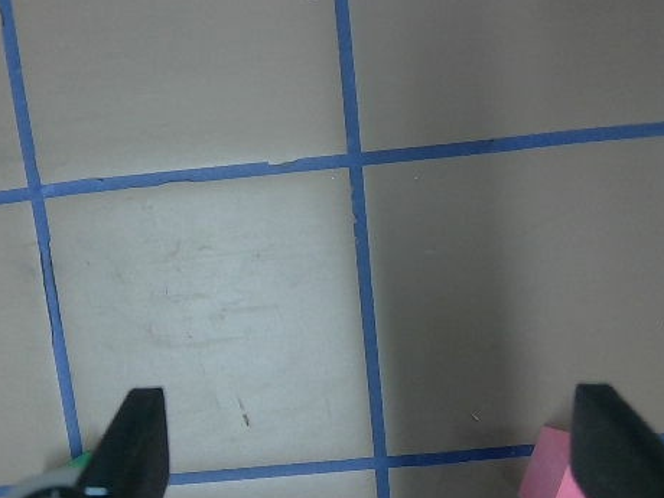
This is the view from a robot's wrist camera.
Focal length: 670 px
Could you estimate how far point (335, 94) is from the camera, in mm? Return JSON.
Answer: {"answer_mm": 482}
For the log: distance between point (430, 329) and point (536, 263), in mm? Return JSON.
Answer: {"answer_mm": 91}
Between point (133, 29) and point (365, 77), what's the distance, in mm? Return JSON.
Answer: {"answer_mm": 171}
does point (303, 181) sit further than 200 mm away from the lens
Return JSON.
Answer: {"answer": true}
